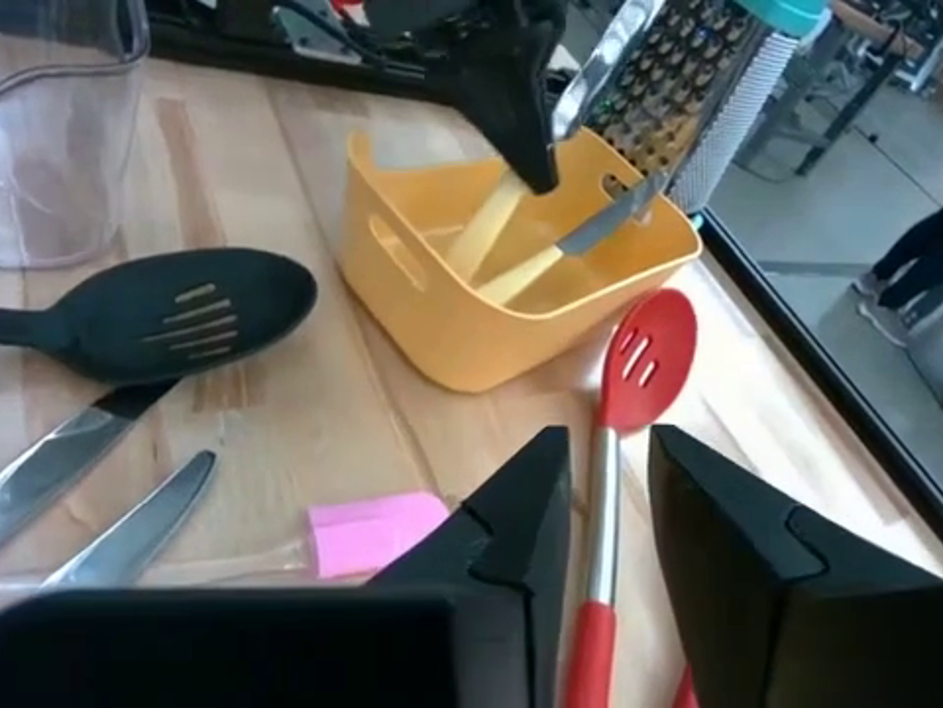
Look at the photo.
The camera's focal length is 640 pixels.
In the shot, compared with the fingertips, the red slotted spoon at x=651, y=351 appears higher.
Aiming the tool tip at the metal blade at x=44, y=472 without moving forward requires 19.8 centimeters left and 6.4 centimeters down.
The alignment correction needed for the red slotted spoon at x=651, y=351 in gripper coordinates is 4.3 centimeters right and 8.5 centimeters down.
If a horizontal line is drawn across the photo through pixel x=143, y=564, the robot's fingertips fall above it.
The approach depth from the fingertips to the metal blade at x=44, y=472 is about 10.1 centimeters.
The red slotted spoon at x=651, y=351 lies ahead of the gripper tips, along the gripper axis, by 28.4 centimeters.
